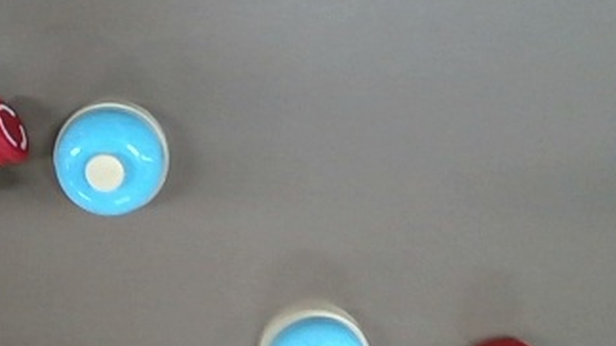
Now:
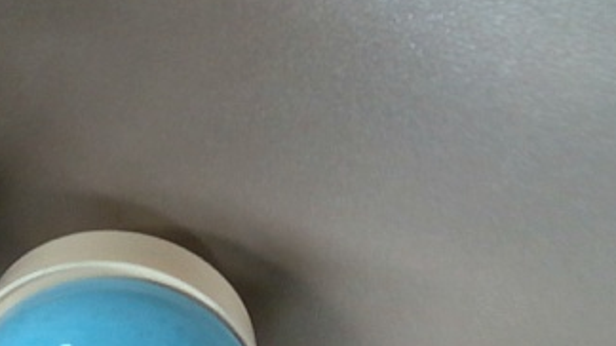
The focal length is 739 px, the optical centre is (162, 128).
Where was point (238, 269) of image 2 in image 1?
[153, 108]
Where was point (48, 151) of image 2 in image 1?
[67, 89]
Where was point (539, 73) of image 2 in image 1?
out of view
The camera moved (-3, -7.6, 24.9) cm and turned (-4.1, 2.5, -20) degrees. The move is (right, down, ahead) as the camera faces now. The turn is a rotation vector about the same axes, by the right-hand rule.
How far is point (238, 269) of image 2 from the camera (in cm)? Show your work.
Same point in image 1: (153, 108)
Lens distortion: small
With the camera's turn undone = (153, 108) rotated by (4.1, -2.5, 20) degrees = (138, 48)
Shift in y = 48 - 269 = -221 px
Pixels from centre = 48 - 128 = -80 px
Depth = (focal length * move down - pixels from centre * move ahead) / shift = (739 * (-7.6) - (-80) * 24.9) / (-221) = (-5616.4 - (-1992)) / (-221) = -3624.4 / (-221) = 16.4 cm
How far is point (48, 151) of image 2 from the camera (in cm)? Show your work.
Same point in image 1: (67, 89)
Lens distortion: small
With the camera's turn undone = (67, 89) rotated by (4.1, -2.5, 20) degrees = (62, 0)
Shift in y = 0 - 151 = -151 px
Pixels from centre = 0 - 128 = -128 px
Depth = (focal length * move down - pixels from centre * move ahead) / shift = (739 * (-7.6) - (-128) * 24.9) / (-151) = (-5616.4 - (-3187.2)) / (-151) = -2429.2 / (-151) = 16.1 cm
